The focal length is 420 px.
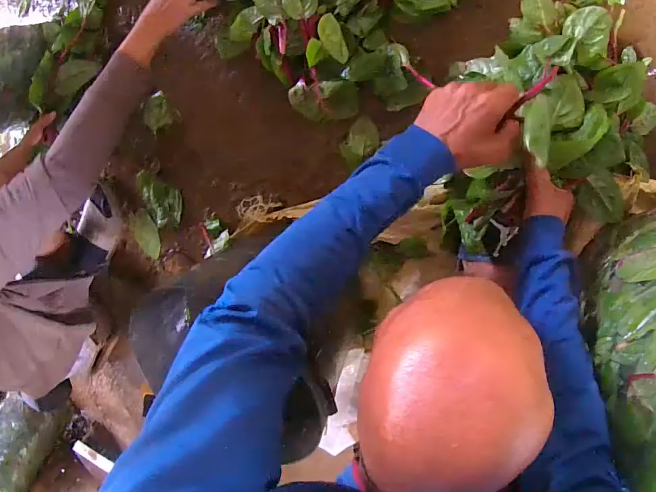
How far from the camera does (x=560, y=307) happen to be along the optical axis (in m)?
0.36

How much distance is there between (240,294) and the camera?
33.2 cm

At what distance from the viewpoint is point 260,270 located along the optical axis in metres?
0.35

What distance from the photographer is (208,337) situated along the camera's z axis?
0.30m

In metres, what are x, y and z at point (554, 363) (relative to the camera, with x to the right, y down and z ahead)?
(0.207, 0.110, 0.332)

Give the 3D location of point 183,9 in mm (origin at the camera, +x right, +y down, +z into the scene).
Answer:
(-254, -376, 566)

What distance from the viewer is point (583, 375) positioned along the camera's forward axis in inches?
12.31

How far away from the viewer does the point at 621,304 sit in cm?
33.8

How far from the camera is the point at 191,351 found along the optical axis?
11.74 inches

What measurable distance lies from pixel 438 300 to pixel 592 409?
22.4 cm

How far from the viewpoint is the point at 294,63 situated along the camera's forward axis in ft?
1.83

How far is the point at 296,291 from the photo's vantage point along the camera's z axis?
35.2cm

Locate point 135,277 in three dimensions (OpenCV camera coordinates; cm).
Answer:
(-44.3, 6.3, 87.2)

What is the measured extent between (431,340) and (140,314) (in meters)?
0.91

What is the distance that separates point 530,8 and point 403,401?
44.4cm

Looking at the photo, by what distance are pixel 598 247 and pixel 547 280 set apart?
6.94 inches
